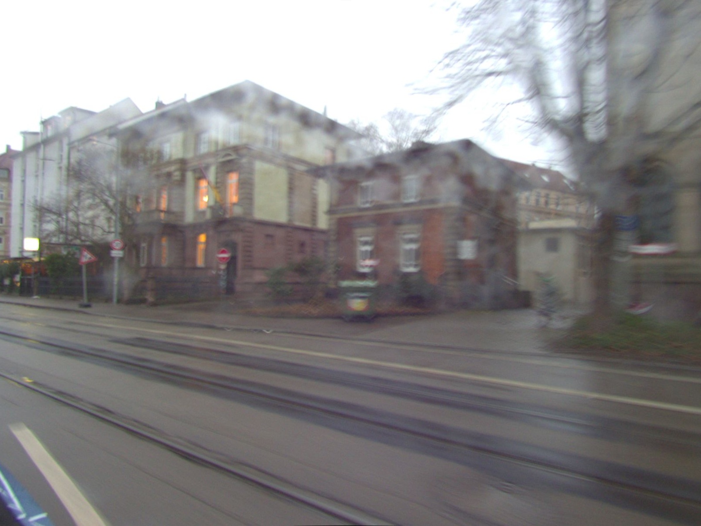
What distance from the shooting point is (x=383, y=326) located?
14.6 metres

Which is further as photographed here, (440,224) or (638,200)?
(440,224)

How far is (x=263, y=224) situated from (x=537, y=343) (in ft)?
67.3

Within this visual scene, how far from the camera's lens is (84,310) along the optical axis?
71.3 feet

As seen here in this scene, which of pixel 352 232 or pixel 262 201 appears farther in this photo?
pixel 262 201

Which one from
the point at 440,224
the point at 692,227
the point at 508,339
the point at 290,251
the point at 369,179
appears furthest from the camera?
the point at 290,251

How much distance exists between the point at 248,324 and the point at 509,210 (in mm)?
17485

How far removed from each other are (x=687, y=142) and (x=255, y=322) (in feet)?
52.6

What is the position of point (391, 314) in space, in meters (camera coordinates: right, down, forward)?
(1.52, 1.89, 16.57)

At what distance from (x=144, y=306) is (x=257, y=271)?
691 cm

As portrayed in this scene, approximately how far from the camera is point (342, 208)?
2336cm

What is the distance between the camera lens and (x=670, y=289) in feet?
48.4

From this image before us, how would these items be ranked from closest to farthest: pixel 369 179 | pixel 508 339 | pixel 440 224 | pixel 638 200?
pixel 638 200, pixel 508 339, pixel 440 224, pixel 369 179

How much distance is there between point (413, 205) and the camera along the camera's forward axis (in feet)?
68.3

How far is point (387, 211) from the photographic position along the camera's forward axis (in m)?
21.7

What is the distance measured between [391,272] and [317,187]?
13317 millimetres

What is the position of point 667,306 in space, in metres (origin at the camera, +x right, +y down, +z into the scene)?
(10.65, 1.43, 14.76)

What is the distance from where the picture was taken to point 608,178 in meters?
10.3

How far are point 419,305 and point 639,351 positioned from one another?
32.2ft

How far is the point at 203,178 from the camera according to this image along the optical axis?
30.1 meters

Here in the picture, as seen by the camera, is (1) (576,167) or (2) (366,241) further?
(2) (366,241)

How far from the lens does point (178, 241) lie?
30.7 metres

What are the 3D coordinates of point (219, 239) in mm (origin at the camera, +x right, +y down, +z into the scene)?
(-8502, -1509, 28295)
